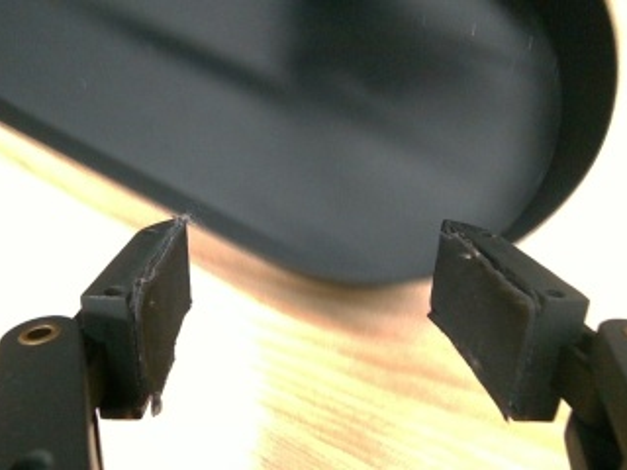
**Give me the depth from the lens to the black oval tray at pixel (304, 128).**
16.4 cm

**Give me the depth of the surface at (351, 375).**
15.0 cm

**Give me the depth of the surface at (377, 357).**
15.1 cm

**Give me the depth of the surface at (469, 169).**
16.2 cm

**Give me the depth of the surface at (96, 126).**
16.5 cm

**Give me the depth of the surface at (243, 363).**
15.1 cm

